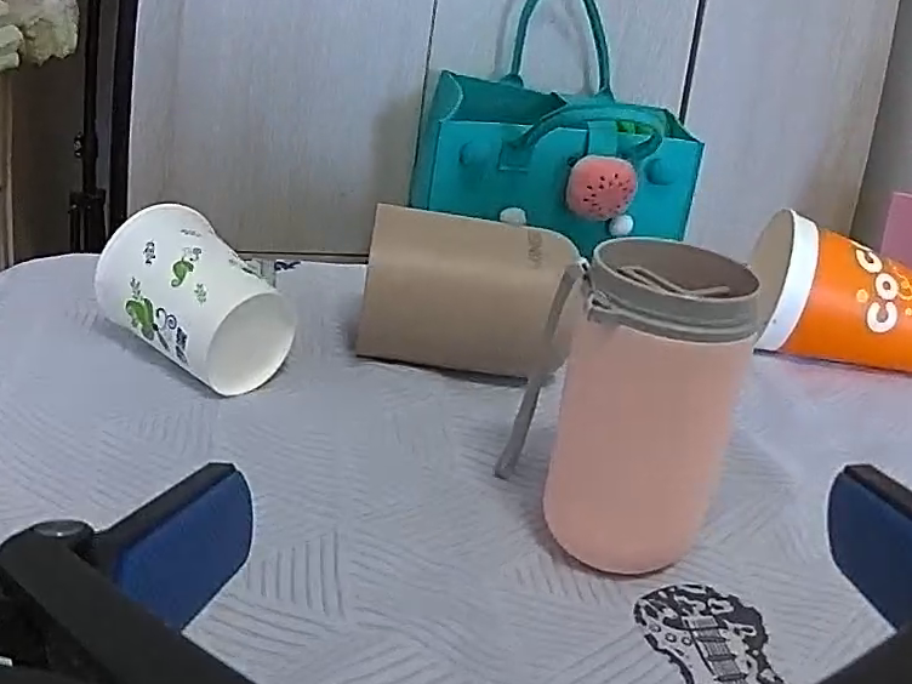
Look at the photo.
If the arm was aimed at the brown cup @ (455,292) but stopped at the orange cup @ (832,297), on which side of its target did it miss, right or left?
Right
If a cover slid in from the right edge of the image, would the orange cup @ (832,297) be hidden before or after the brown cup @ (455,292)?
Before
Sorting the image centre and the teal bag @ (596,166) by x descending, which comes first, the centre or the object?
The object
